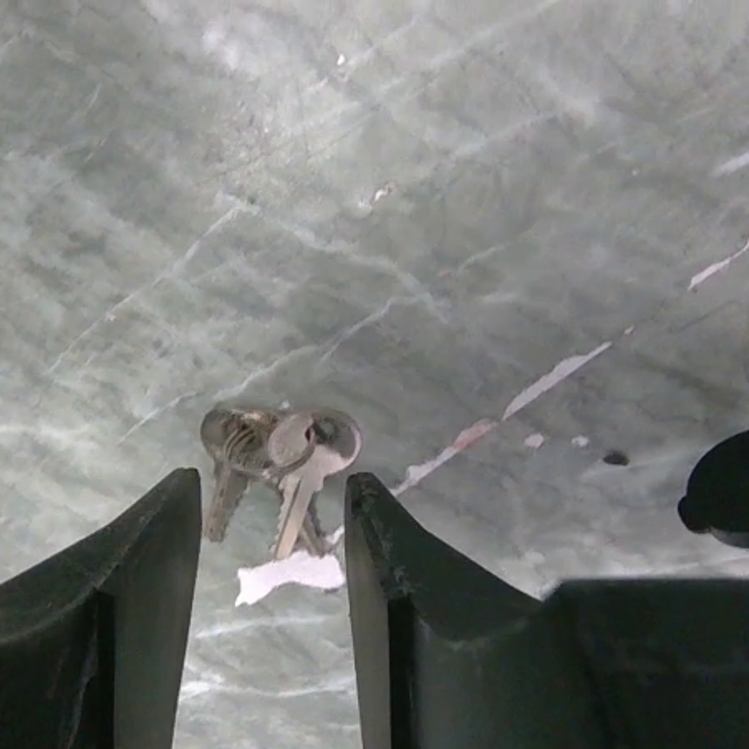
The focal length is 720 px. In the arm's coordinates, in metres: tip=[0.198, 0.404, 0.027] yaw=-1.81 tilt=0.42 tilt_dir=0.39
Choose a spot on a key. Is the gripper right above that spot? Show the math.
Key: pixel (320, 434)
Going straight down, the gripper lands at: (288, 453)
Offset right in the picture ≈ 0.006 m
Offset up in the picture ≈ 0.005 m
Picture right, in the arm's axes = (cos(yaw), sin(yaw)) = (cos(-1.81), sin(-1.81)) = (-0.237, -0.972)
Picture up, in the arm's axes = (-sin(yaw), cos(yaw)) = (0.972, -0.237)
Move = offset right × picture right + offset up × picture up = 0.006 × (-0.237, -0.972) + 0.005 × (0.972, -0.237) = (0.003, -0.007) m
Goal = tip + move = (0.198, 0.404) + (0.003, -0.007) = (0.201, 0.397) m
Length of the move = √(0.003² + (-0.007)²) = 0.008 m
Lined up (within 0.02 m)? 0.008 < 0.02, so yes
